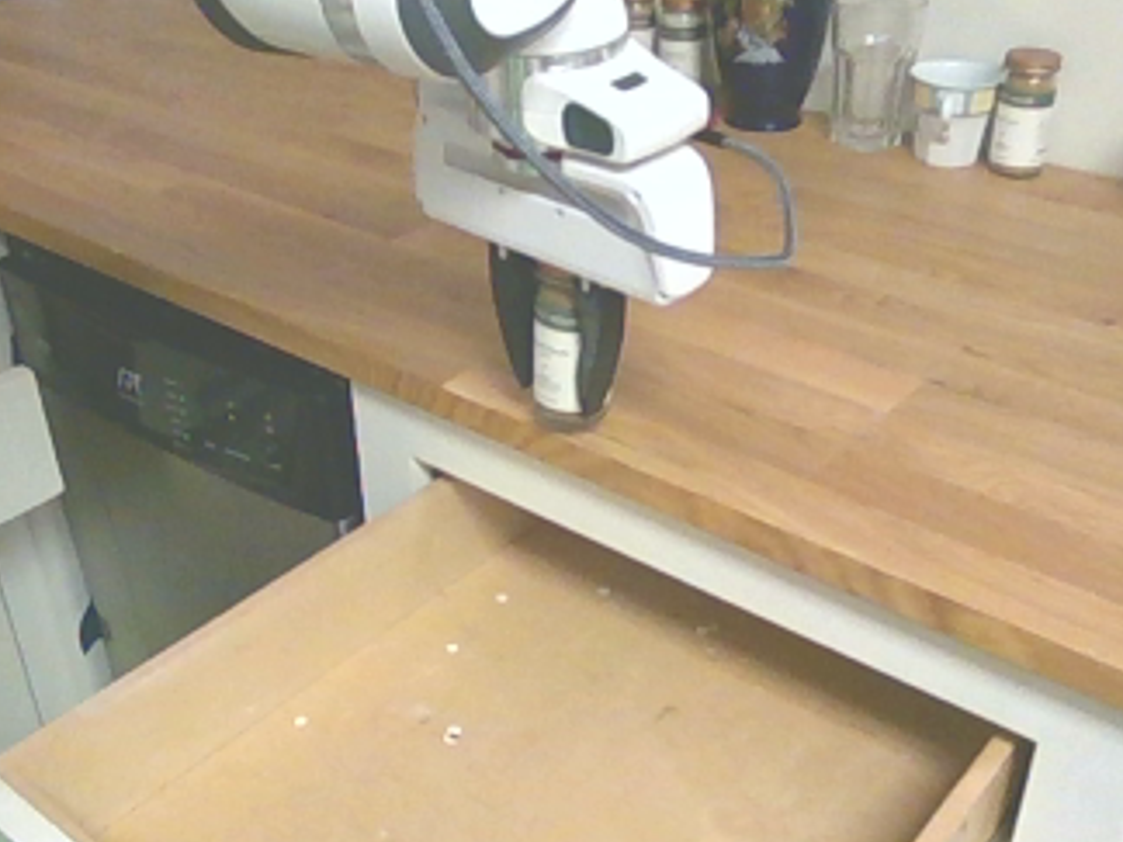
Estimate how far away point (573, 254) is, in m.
0.722
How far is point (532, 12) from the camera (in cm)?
59.6
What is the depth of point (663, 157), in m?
0.670
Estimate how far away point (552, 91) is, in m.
0.657
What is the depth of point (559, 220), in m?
0.718
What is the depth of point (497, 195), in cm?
74.6
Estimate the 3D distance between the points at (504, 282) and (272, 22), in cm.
22.0
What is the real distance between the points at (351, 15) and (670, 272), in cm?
20.1
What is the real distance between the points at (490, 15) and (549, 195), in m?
0.152
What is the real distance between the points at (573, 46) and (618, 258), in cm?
10.8
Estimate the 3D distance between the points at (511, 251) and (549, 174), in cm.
6.9
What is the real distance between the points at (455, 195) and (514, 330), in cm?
8.6
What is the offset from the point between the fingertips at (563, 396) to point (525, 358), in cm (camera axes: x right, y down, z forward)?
-2.3, -2.3, -0.6
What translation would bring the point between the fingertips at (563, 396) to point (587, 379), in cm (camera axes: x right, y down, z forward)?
1.3, -0.8, -4.2
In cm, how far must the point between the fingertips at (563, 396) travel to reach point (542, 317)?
4.9
